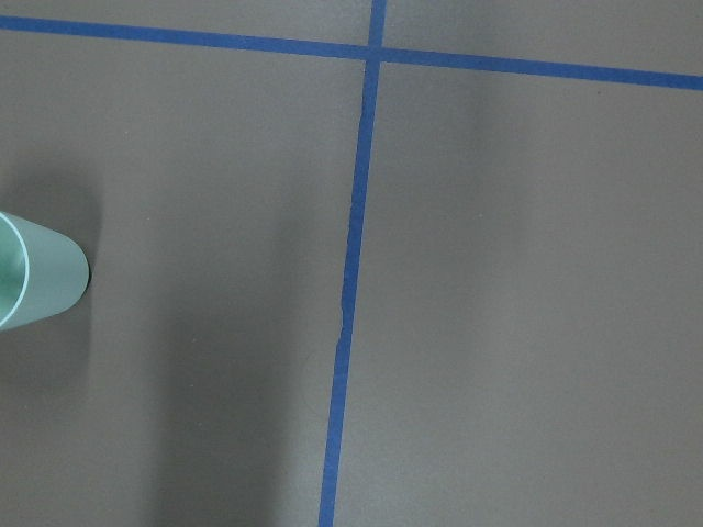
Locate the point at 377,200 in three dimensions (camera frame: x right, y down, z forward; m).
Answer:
(0.018, -0.043, 0.357)

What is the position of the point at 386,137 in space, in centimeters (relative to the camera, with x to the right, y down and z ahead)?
(2.4, -8.8, 35.9)

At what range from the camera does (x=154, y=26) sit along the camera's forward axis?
36.5 cm

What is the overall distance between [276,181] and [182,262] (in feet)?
0.286

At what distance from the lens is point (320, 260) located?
0.356m

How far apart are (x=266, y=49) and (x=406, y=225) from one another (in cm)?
16.1

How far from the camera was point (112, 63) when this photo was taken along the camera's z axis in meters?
0.364

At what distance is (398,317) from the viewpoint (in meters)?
0.354

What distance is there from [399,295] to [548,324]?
10.5cm

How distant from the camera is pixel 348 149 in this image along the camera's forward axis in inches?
14.13

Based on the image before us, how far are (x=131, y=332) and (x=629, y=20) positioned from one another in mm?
416

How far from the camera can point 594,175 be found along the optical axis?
355 mm

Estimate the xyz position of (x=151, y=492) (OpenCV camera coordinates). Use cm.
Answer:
(-13.9, 16.1, 35.2)

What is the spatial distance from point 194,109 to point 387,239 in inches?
6.53

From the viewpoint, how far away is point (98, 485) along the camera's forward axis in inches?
13.86

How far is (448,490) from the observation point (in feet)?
1.144

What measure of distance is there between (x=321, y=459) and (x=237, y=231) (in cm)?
17.0

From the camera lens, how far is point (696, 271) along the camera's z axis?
352mm
